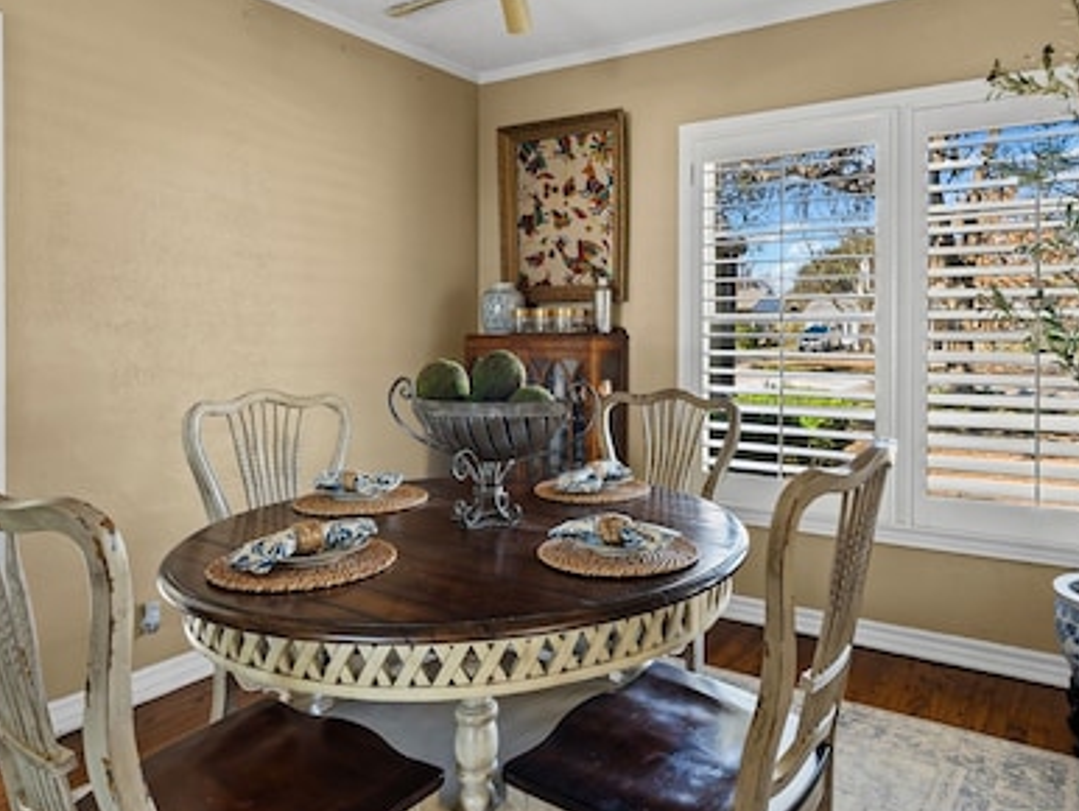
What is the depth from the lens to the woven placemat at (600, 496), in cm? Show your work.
Edge pixels: (533, 493), (650, 491)
Actual span parallel to the image plane: about 30.7 cm
Span in pixels = sqrt((650 - 533)^2 + (493 - 491)^2) = 117 px
Focal length: about 820 px
Depth = focal length * actual span / span in pixels = 820 * 30.7 / 117 = 215.2 cm
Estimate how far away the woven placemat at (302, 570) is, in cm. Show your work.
Edge pixels: (207, 583), (397, 559)
Actual span parallel to the image plane: about 33.6 cm
Span in pixels = sqrt((397 - 207)^2 + (583 - 559)^2) = 192 px
Depth = focal length * actual span / span in pixels = 820 * 33.6 / 192 = 143.5 cm
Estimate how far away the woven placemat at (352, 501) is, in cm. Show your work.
Edge pixels: (292, 507), (429, 497)
Actual span parallel to the image plane: about 33.7 cm
Span in pixels = sqrt((429 - 292)^2 + (507 - 497)^2) = 137 px
Depth = focal length * actual span / span in pixels = 820 * 33.7 / 137 = 201.7 cm
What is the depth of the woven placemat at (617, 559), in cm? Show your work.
Edge pixels: (537, 557), (697, 560)
Actual span parallel to the image plane: about 29.9 cm
Span in pixels = sqrt((697 - 537)^2 + (560 - 557)^2) = 160 px
Depth = focal length * actual span / span in pixels = 820 * 29.9 / 160 = 153.2 cm
